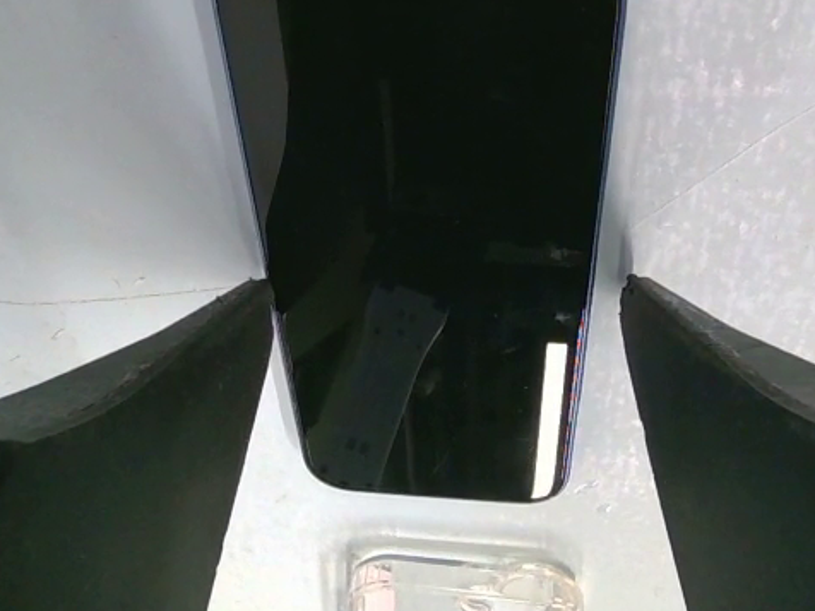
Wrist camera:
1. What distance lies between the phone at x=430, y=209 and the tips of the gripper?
Distance is 2.4 centimeters.
